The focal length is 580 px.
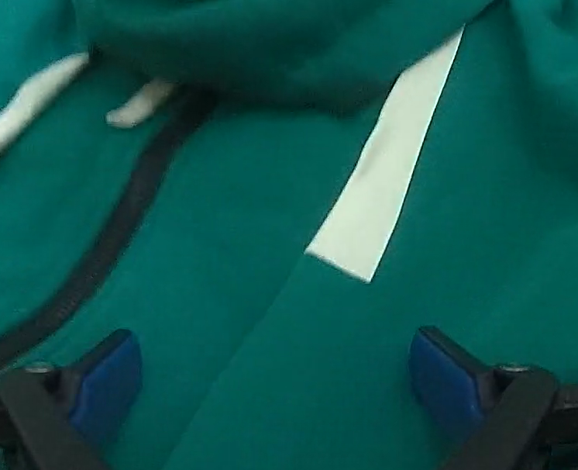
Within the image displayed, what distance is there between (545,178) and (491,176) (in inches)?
0.85

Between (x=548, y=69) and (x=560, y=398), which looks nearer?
(x=560, y=398)

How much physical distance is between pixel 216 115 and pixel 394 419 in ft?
0.540

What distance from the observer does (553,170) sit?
20.2cm

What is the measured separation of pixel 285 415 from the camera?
0.492 feet

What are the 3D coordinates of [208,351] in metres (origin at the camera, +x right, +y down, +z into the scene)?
(-0.025, 0.036, 0.171)

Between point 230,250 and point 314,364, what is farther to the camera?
point 230,250

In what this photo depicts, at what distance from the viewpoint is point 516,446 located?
0.070 meters

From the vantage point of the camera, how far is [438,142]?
21.9cm

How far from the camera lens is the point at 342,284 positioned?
17.9 centimetres

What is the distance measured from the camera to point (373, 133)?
227mm

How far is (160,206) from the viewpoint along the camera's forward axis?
21.8 centimetres

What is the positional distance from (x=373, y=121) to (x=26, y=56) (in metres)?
0.212

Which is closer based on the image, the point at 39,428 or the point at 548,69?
the point at 39,428

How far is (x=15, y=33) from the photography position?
316mm

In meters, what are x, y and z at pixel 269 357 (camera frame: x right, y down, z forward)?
(-0.006, 0.035, 0.162)

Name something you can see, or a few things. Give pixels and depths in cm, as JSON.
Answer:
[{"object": "dark zip", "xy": [121, 229], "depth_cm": 21.1}]
